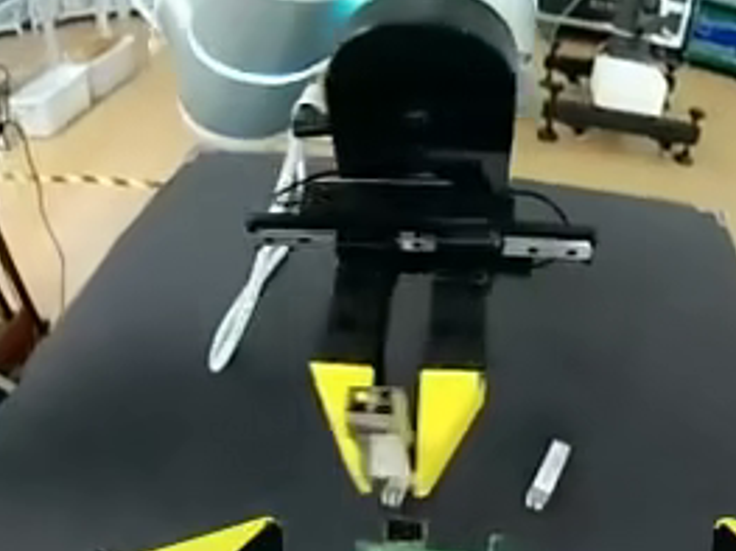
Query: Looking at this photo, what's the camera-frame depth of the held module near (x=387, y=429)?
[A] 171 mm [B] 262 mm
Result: [A] 171 mm
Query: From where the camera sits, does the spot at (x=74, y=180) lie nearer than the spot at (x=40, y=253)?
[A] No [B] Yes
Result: [A] No
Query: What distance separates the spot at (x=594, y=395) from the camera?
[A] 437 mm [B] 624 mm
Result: [A] 437 mm
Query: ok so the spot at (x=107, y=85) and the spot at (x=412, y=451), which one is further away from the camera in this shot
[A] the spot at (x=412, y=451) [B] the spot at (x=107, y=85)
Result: [B] the spot at (x=107, y=85)
